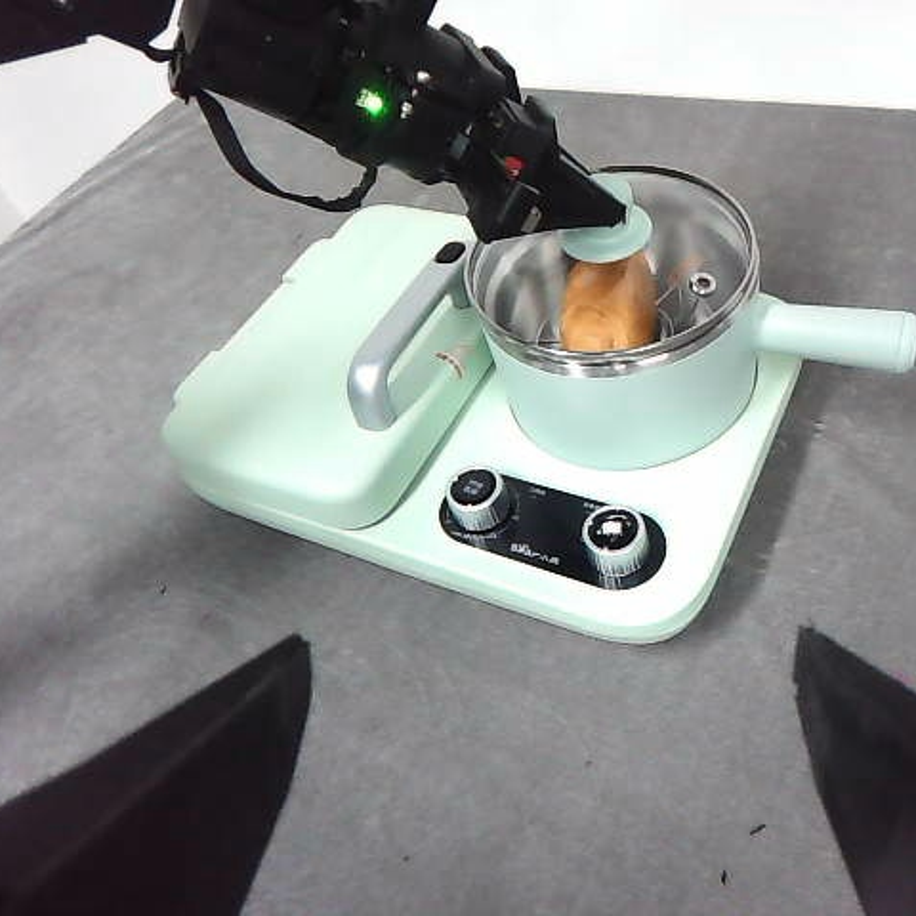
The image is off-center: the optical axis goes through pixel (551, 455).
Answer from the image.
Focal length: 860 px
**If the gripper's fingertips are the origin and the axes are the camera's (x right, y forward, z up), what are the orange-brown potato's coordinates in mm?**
[30, 339, 115]

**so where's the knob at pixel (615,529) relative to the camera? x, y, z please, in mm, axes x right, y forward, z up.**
[33, 447, -39]

